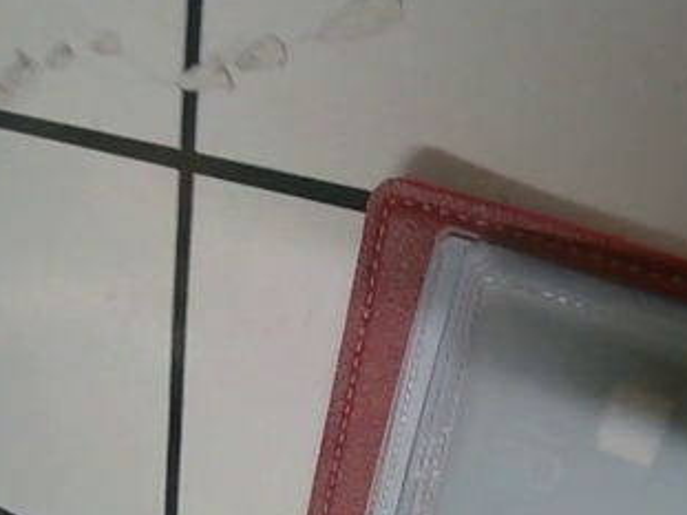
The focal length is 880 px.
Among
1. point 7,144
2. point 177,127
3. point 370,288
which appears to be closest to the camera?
point 370,288

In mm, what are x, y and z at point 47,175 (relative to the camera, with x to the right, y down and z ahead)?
(-62, -17, 188)

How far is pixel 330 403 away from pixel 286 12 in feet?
0.22

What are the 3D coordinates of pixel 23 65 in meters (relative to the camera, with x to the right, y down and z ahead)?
(-0.066, -0.039, 0.186)

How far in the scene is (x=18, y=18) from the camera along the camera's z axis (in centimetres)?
18.5

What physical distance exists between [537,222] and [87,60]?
0.315 feet

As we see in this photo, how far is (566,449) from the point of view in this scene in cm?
13.0

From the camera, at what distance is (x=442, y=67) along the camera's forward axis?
0.459 feet

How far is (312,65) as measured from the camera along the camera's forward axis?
0.15 metres

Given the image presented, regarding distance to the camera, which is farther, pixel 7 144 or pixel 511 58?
pixel 7 144

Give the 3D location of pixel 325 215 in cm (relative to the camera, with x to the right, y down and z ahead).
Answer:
(-0.3, -0.7, 15.5)

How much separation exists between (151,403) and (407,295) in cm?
7.2

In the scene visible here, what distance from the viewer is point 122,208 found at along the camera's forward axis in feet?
0.59

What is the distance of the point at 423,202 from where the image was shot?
0.462ft

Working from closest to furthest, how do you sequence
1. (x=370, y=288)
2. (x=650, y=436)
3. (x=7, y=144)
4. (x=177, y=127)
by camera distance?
(x=650, y=436), (x=370, y=288), (x=177, y=127), (x=7, y=144)

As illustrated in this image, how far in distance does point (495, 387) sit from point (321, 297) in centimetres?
3.9

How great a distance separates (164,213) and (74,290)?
33 millimetres

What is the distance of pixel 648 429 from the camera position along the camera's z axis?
12.3cm

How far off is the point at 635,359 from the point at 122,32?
0.366 ft

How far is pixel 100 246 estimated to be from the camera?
184 millimetres

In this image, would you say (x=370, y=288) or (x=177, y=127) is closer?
(x=370, y=288)

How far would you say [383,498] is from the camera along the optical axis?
0.493 feet

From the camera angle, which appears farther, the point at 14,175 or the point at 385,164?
the point at 14,175
